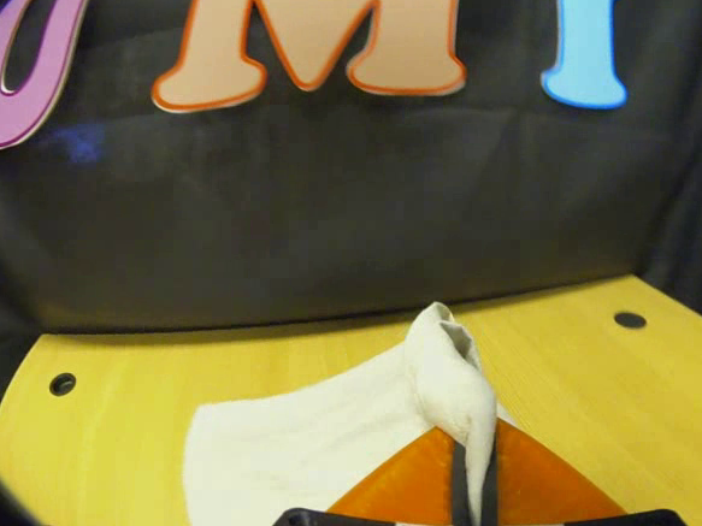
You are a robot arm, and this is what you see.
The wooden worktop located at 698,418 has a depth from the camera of 9.8 in.
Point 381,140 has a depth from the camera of 14.5 in.
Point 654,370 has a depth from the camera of 13.3 in.
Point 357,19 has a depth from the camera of 12.0 in.
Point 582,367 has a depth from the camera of 15.0 in.
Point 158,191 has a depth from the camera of 14.7 in.
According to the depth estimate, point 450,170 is 15.2 in from the camera.
